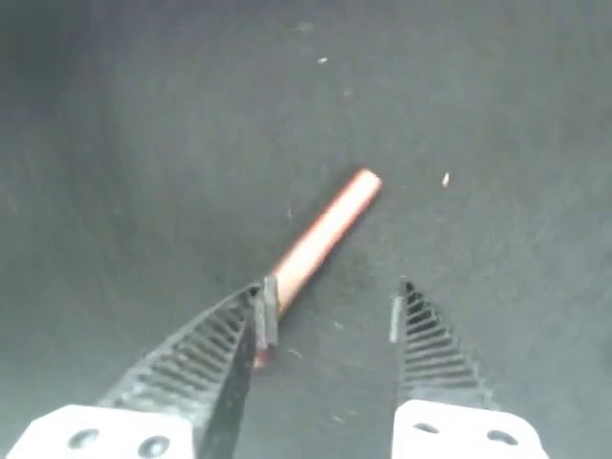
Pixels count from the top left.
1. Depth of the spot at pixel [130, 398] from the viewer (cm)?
Close to 8.4 centimetres.
